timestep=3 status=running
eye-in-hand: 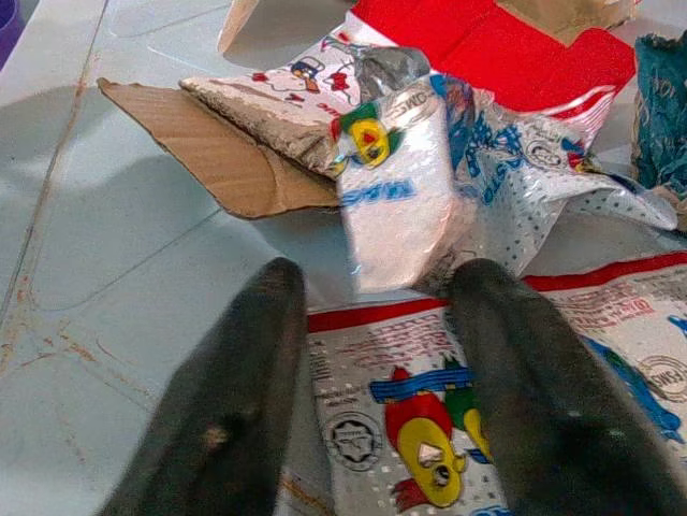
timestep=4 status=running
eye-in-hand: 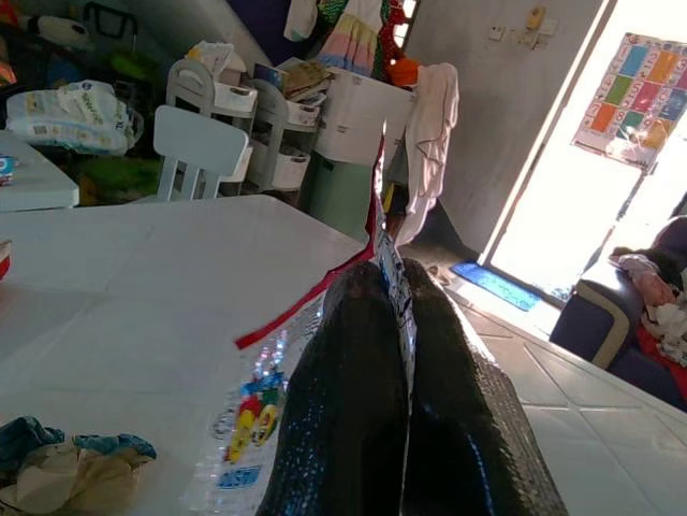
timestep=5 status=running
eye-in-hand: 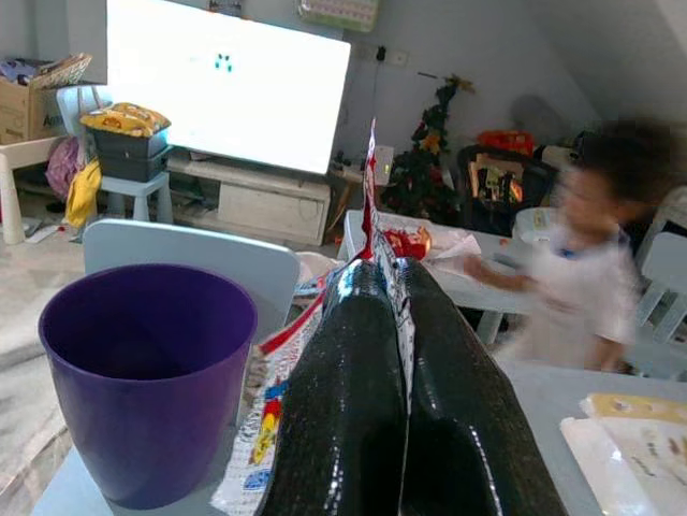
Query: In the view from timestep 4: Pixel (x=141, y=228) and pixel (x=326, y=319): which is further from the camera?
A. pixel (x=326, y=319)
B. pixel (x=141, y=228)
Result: B
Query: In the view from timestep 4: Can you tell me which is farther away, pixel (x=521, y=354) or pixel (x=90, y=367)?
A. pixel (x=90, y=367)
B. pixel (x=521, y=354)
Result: B
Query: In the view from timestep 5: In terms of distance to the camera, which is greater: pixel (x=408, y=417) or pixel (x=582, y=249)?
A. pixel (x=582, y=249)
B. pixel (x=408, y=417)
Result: A
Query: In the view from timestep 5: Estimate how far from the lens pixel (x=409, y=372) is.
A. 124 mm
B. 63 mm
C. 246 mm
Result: B
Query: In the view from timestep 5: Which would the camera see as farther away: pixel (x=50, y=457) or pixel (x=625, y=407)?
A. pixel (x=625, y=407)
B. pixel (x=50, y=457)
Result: B
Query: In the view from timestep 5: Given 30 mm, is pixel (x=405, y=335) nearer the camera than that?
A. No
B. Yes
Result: A
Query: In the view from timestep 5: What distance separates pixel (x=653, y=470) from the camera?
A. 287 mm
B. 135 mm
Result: A
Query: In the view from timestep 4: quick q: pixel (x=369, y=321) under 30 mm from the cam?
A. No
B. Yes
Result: A
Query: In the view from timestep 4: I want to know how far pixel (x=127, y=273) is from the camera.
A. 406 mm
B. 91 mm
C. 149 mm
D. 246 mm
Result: A
